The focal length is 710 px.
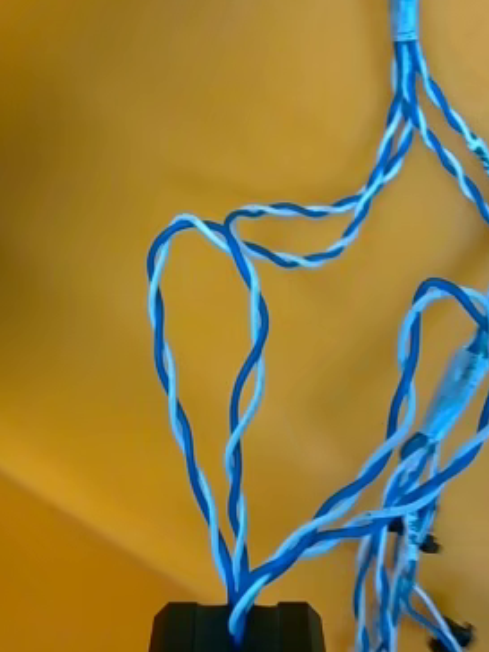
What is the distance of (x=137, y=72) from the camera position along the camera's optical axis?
0.429 feet

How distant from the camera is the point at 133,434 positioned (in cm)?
16.3

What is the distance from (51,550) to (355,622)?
77 millimetres

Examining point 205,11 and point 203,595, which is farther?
point 203,595

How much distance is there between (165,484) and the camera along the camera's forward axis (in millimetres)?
167

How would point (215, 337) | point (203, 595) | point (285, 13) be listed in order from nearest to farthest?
point (285, 13) → point (215, 337) → point (203, 595)

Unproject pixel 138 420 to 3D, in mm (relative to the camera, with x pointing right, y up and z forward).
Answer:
(-24, -21, 161)

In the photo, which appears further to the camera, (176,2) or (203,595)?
(203,595)

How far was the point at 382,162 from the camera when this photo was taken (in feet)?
0.43

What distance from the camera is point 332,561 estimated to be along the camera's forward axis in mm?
174

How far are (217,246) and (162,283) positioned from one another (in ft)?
0.05

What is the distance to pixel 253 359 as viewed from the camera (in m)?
0.15

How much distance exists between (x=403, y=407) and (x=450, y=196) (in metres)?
0.05

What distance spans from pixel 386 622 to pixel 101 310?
0.10m

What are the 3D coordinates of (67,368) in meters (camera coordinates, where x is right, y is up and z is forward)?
(-0.039, -0.009, 0.157)

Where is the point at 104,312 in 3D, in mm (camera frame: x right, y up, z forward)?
(-30, 3, 151)

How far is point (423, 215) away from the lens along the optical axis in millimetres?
138

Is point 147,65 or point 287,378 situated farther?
point 287,378

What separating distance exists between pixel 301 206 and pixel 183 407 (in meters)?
0.05

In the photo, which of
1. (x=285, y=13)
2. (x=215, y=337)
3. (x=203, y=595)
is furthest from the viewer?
(x=203, y=595)

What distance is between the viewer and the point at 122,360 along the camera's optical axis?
0.15 meters

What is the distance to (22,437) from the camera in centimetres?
16.5

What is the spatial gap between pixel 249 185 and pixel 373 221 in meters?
0.03
